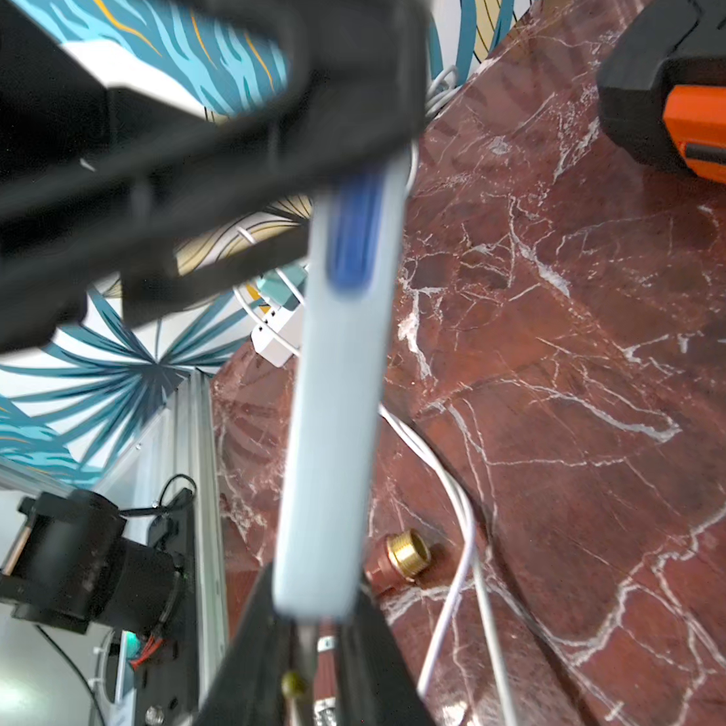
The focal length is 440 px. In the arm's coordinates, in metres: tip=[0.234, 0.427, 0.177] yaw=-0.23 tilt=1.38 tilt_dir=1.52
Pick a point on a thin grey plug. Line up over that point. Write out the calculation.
Thin grey plug: pixel (305, 645)
Where the gripper would land: (591, 717)
Offset right in the image ≈ 0.012 m (measured in the arm's xy plane; from this camera angle, the point appears left of the landing spot)
Offset up in the image ≈ -0.016 m (measured in the arm's xy plane; from this camera angle, the point appears above the landing spot)
Image right, in the arm's axes = (cos(yaw), sin(yaw)) = (cos(-0.23), sin(-0.23)) = (0.974, -0.228)
Image up, in the arm's axes = (-sin(yaw), cos(yaw)) = (0.228, 0.974)
Move = offset right × image right + offset up × image up = 0.012 × (0.974, -0.228) + (-0.016) × (0.228, 0.974) = (0.008, -0.018) m
New position = tip + move = (0.234, 0.427) + (0.008, -0.018) = (0.242, 0.409) m
Distance to move = √(0.008² + (-0.018)²) = 0.01970 m
Lined up before moving (within 0.02 m)? 0.01970 < 0.02, so yes
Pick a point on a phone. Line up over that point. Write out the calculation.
Phone: pixel (337, 386)
Where the gripper would land: (591, 717)
Offset right in the image ≈ 0.044 m (measured in the arm's xy plane; from this camera angle, the point appears left of the landing spot)
Offset up in the image ≈ -0.002 m
Image right, in the arm's axes = (cos(yaw), sin(yaw)) = (cos(-0.23), sin(-0.23)) = (0.974, -0.228)
Image up, in the arm's axes = (-sin(yaw), cos(yaw)) = (0.228, 0.974)
Move = offset right × image right + offset up × image up = 0.044 × (0.974, -0.228) + (-0.002) × (0.228, 0.974) = (0.042, -0.012) m
New position = tip + move = (0.234, 0.427) + (0.042, -0.012) = (0.276, 0.415) m
Distance to move = √(0.042² + (-0.012)²) = 0.044 m
Lined up before moving (within 0.02 m)? 0.044 ≥ 0.02, so no
